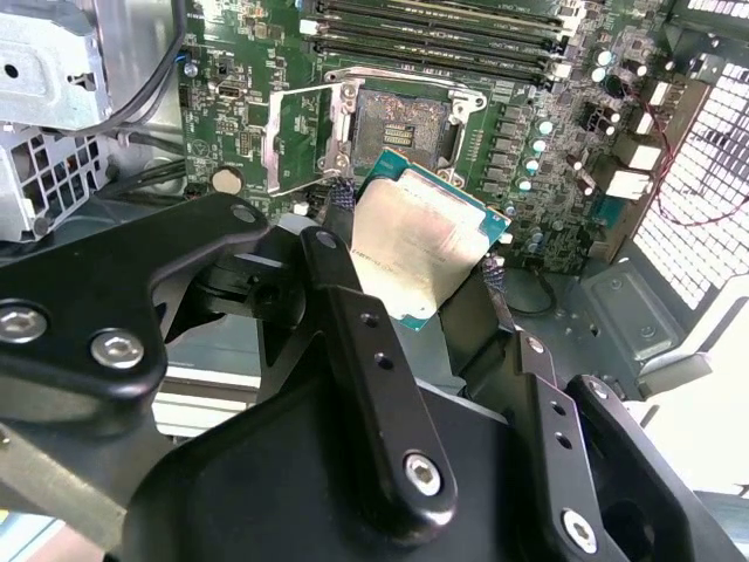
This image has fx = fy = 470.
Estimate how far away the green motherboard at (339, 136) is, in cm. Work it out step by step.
Real span ≈ 28.5 cm
Edge pixels: (185, 136), (614, 136)
Span in pixels = 614 - 185 = 429 px
Distance from the camera = focal length * real span / span in pixels = 470 * 28.5 / 429 = 31.2 cm
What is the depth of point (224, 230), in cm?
9.5
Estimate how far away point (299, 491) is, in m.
0.061
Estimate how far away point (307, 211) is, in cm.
32.9
